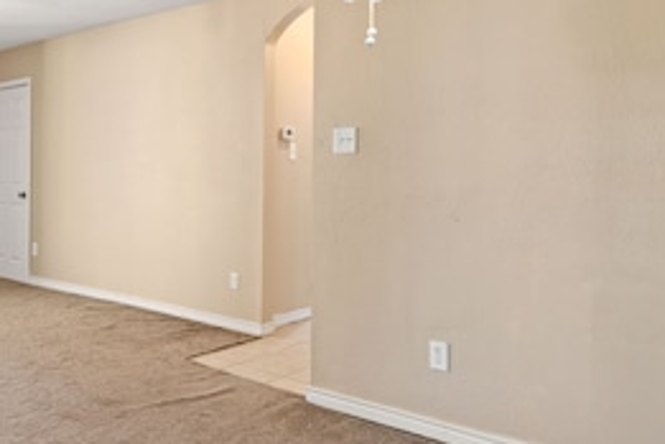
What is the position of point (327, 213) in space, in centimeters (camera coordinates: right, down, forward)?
(-6, -6, 334)

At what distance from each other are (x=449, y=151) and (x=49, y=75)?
4.63 meters

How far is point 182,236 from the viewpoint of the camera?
516 cm

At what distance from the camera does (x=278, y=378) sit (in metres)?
3.82

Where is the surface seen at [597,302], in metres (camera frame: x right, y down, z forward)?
(0.96, 0.29, 2.71)

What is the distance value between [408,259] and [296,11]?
2.19 meters

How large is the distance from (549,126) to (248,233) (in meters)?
2.54

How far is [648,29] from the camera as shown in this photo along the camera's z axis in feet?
8.39

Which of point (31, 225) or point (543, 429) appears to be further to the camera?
point (31, 225)

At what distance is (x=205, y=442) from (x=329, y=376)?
77 centimetres

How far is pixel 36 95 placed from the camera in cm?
612

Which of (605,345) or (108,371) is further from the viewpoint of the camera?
(108,371)

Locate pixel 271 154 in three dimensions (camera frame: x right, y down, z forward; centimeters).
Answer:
(-49, -50, 471)

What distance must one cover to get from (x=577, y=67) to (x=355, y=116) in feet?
3.25

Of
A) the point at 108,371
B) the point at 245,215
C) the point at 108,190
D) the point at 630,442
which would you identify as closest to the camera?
the point at 630,442

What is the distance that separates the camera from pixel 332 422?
10.6ft

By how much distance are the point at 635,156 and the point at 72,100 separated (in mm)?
4899

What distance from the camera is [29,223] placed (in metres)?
6.28

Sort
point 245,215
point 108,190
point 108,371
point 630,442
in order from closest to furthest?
point 630,442 → point 108,371 → point 245,215 → point 108,190

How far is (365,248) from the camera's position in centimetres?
324

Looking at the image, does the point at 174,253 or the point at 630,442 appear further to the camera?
the point at 174,253

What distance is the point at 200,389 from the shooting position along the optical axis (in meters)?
3.55

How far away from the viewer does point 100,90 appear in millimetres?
5602
